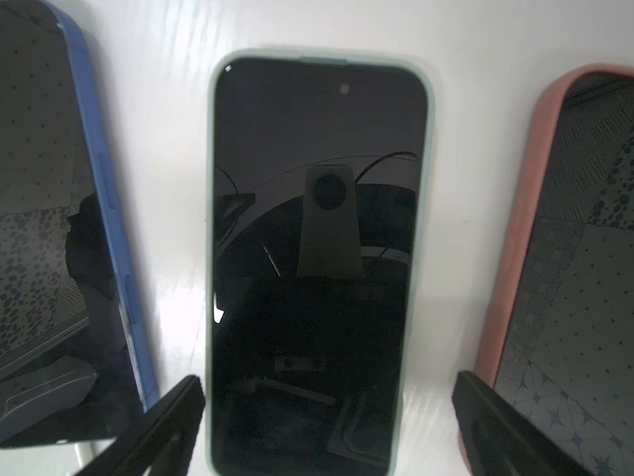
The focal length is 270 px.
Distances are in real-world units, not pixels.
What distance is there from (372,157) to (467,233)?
47mm

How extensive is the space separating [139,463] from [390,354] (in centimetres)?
8.2

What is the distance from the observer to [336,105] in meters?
0.092

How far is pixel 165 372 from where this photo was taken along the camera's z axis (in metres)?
0.114

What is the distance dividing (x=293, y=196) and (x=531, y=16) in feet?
0.343

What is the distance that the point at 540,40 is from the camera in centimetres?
9.5

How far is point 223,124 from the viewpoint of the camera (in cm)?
9.4

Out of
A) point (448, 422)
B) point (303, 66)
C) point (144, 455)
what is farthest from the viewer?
point (448, 422)

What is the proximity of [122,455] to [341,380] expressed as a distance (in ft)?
0.229

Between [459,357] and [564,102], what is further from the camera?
[459,357]

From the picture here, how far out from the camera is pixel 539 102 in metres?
0.095

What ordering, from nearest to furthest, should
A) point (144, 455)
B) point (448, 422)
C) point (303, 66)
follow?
point (144, 455)
point (303, 66)
point (448, 422)

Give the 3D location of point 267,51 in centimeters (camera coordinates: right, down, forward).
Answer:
(-1.7, -5.9, 9.3)

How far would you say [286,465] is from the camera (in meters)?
0.113

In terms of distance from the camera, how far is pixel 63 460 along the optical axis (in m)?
0.120

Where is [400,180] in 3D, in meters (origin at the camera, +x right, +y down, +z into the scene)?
(0.030, -0.019, 0.098)

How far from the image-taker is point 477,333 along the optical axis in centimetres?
10.9

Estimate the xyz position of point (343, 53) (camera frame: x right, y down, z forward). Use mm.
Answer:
(10, -61, 96)

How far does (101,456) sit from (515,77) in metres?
0.160

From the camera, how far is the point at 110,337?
0.106 m

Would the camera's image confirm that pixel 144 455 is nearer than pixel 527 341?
Yes

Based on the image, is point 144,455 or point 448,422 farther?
point 448,422

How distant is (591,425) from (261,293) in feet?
0.451
